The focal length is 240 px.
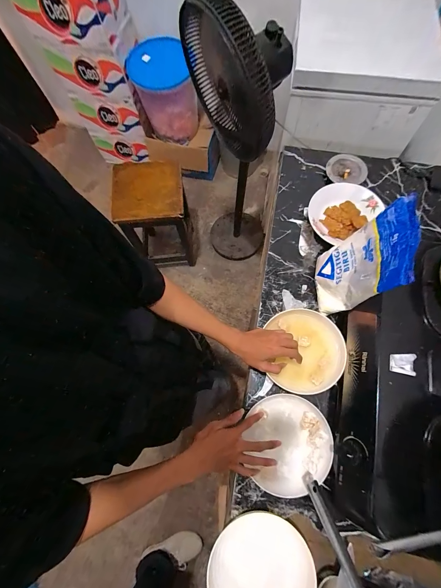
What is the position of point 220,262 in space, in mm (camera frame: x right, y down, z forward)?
(9, -174, 1514)

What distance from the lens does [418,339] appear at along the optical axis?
17.92 inches

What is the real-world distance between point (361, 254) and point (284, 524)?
53.6cm

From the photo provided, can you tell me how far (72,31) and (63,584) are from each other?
2437 millimetres

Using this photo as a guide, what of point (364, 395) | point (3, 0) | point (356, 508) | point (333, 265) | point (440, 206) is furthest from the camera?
point (3, 0)

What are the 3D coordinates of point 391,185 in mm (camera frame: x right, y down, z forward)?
(501, -307, 717)

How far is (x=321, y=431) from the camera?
1.556 feet

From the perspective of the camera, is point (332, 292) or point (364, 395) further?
point (332, 292)

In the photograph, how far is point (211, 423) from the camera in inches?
18.00

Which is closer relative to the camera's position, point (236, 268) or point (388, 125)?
point (388, 125)

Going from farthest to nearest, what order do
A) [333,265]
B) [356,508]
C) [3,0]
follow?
1. [3,0]
2. [333,265]
3. [356,508]

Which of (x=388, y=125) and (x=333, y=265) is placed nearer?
(x=333, y=265)

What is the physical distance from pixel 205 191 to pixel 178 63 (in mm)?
588

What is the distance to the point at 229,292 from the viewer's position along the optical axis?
144.6 centimetres

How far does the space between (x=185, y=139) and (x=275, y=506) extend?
67.02 inches

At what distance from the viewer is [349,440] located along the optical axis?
0.43 meters

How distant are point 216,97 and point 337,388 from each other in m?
0.90

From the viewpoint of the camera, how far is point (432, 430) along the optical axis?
15.13 inches

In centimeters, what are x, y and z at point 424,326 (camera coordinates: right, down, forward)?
(40.7, 6.9, 45.8)

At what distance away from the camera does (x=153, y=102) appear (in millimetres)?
1433

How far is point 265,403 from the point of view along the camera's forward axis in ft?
1.68

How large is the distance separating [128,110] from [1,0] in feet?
1.78

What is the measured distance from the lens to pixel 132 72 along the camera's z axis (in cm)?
128.0
